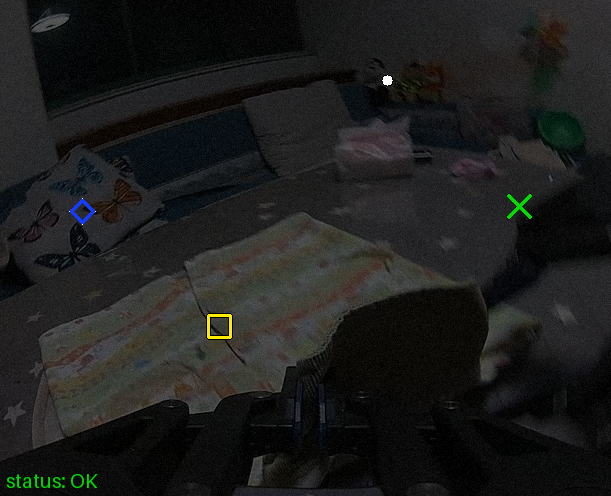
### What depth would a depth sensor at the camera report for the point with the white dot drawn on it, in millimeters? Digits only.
2484

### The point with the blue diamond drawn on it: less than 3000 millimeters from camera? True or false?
True.

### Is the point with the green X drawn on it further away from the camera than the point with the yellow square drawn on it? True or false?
True.

